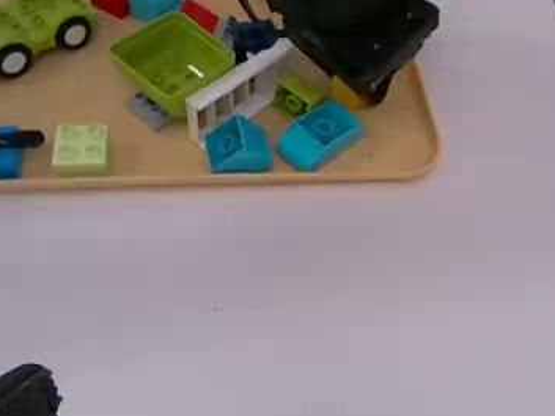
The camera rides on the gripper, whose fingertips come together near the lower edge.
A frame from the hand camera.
So is the green block near <82, 143> left of the fingers, or right of them?
Answer:
left
Figure out whether the wooden tray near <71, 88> lies left or right of the hand.
Answer:
left
Give the straight-line distance between the car and the tool tip. Answer in m. Leave out the unit.
Answer:
0.430
